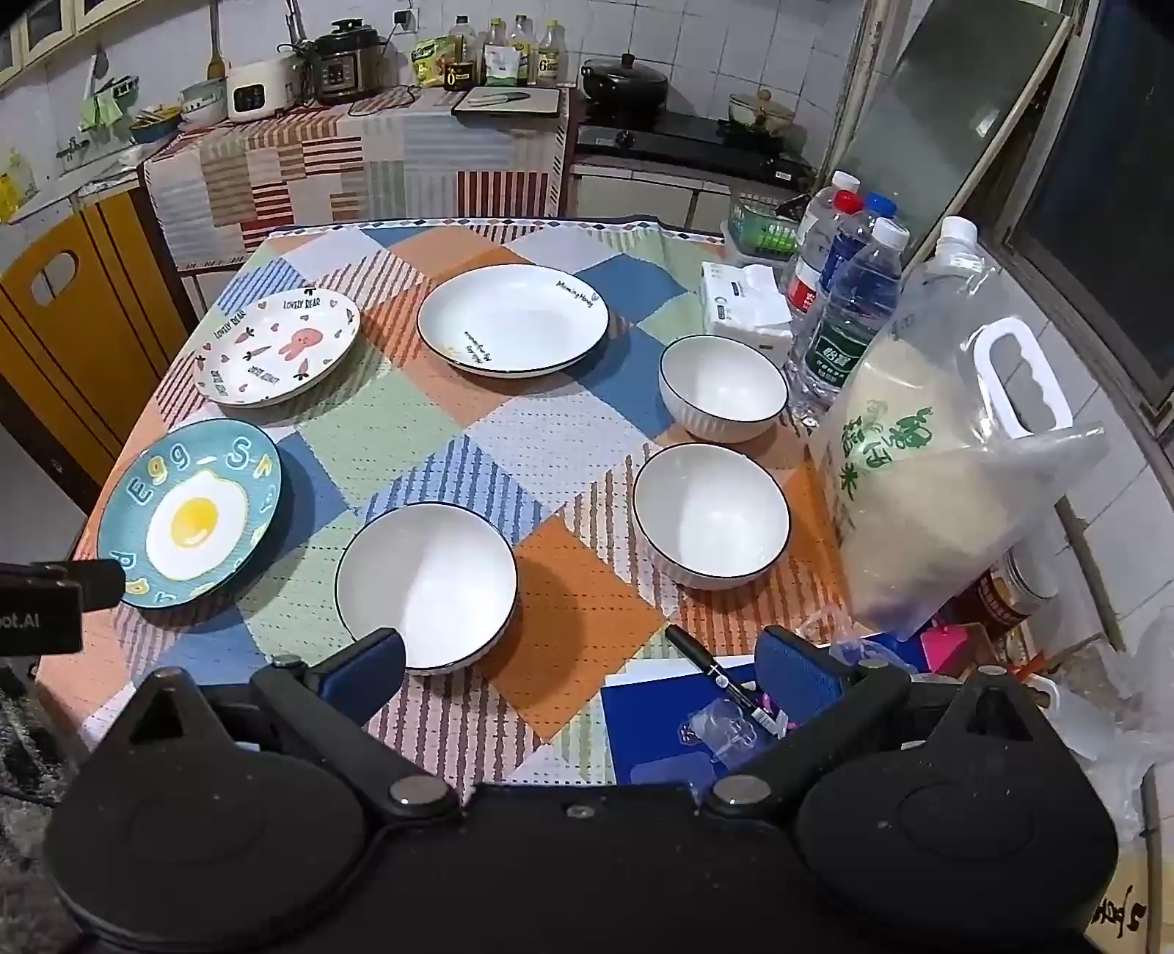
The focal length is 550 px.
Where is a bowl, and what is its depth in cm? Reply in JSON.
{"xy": [723, 389], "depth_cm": 53.0}
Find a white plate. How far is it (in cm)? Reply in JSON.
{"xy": [495, 319], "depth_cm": 59.7}
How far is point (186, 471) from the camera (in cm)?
44.0
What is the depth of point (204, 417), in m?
0.493
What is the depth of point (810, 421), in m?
0.534
